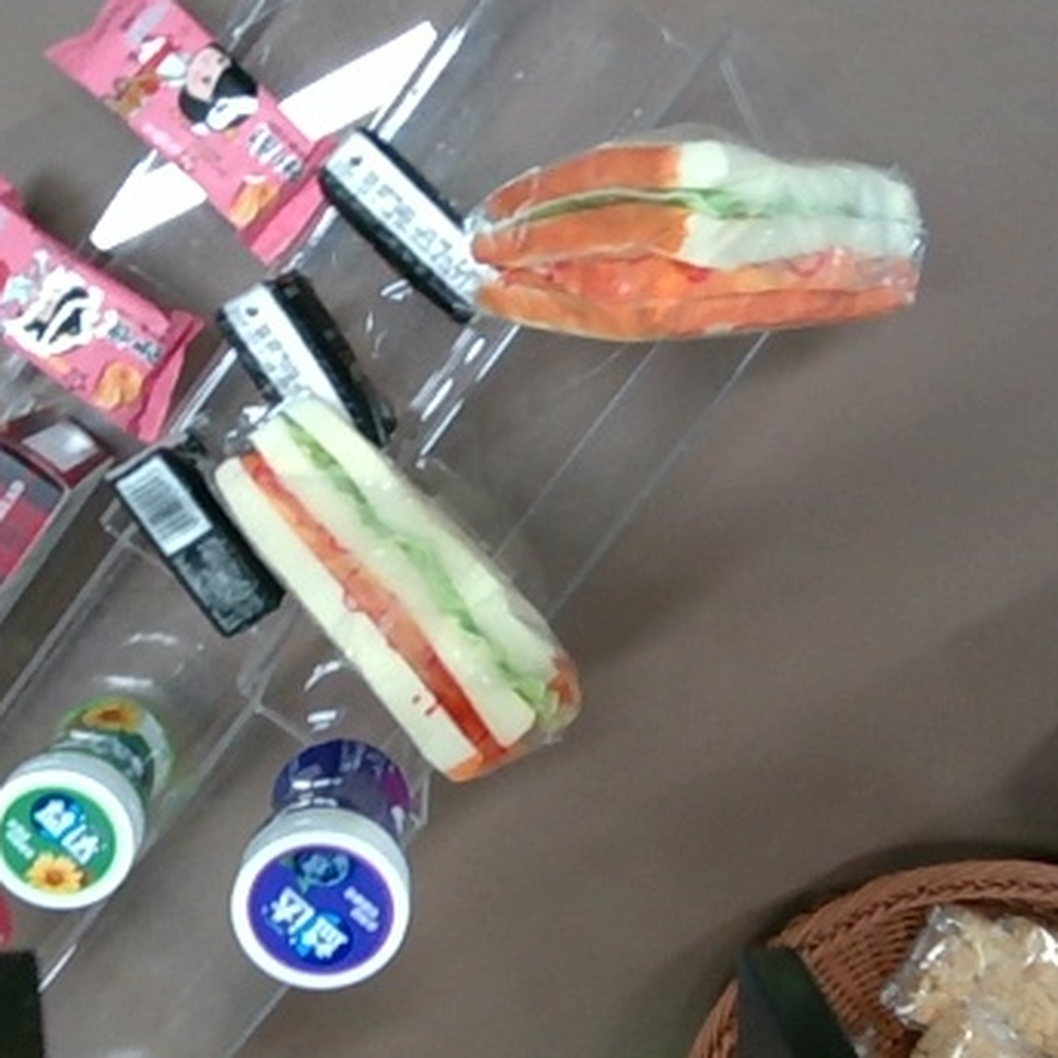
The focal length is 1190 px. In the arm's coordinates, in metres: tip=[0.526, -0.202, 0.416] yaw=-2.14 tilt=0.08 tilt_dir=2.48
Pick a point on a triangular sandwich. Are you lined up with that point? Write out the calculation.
Triangular sandwich: at (401, 588)
Where the gripper would land: (450, 587)
Error right in the picture: about -0.016 m
Error up in the picture: about -0.002 m
Picture right, in the arm's axes = (cos(yaw), sin(yaw)) = (cos(-2.14), sin(-2.14)) = (-0.539, -0.842)
Picture up, in the arm's axes = (-sin(yaw), cos(yaw)) = (0.842, -0.539)
Move = error right * picture right + error up * picture up = -0.016 * (-0.539, -0.842) + (-0.002) * (0.842, -0.539) = (0.007, 0.015) m
New position = tip + move = (0.526, -0.202) + (0.007, 0.015) = (0.533, -0.187) m
Length of the move = sqrt(0.007^2 + 0.015^2) = 0.017 m
Lined up (within 0.02 m)? 0.017 < 0.02, so yes
